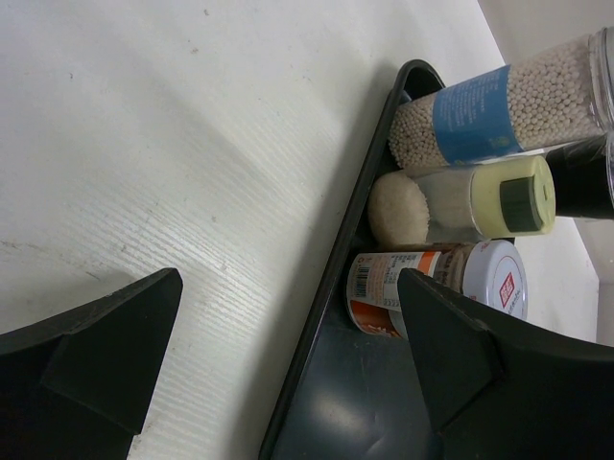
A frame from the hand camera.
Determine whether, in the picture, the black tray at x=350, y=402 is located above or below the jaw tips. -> below
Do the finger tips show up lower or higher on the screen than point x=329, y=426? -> higher
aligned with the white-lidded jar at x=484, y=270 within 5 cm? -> no
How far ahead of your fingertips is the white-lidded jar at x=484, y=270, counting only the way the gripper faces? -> 2.2 cm
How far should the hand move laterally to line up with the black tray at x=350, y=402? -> 3.9 cm right
